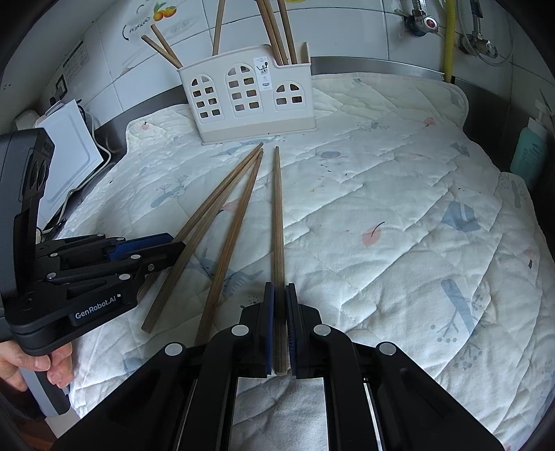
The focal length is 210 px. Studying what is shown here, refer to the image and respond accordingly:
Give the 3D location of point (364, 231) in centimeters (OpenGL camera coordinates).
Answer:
(6.4, 0.3, -14.7)

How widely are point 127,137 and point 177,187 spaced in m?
0.39

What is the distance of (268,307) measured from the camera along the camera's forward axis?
96mm

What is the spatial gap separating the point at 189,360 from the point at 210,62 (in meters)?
0.32

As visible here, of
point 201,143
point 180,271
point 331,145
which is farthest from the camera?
point 201,143

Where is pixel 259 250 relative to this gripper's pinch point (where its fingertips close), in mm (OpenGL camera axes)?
(-14, 26, -23)

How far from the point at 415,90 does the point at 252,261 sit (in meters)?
0.38

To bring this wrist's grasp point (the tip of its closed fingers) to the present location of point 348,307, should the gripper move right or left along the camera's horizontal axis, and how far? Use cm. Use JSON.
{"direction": "right", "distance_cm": 4.0}

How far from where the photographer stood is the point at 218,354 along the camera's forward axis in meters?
0.06

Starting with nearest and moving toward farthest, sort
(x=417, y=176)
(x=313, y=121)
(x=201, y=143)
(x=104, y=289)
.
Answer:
(x=104, y=289)
(x=417, y=176)
(x=313, y=121)
(x=201, y=143)

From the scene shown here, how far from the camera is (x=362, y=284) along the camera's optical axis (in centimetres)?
12.1

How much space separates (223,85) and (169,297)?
27.4 cm

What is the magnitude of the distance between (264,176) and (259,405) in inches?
7.80

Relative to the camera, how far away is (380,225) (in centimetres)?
14.8

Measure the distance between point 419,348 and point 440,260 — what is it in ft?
0.21

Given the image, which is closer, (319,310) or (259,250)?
(319,310)

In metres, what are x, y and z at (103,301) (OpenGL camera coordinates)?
(-0.079, -0.030, -0.070)

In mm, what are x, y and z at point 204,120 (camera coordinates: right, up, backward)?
(-113, 181, -286)

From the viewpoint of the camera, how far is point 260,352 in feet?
0.23

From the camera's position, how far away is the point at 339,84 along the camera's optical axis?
11.16 inches

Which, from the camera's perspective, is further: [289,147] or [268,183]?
[289,147]

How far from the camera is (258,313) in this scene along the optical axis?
0.09 meters

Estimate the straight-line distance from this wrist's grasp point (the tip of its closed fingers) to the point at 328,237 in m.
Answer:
0.05

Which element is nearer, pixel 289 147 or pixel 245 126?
pixel 289 147

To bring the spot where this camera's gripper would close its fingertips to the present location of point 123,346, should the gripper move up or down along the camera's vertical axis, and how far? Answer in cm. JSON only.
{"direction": "down", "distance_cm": 4.4}

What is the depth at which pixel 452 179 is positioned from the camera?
0.17 meters

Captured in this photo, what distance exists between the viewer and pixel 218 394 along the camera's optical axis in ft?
0.16
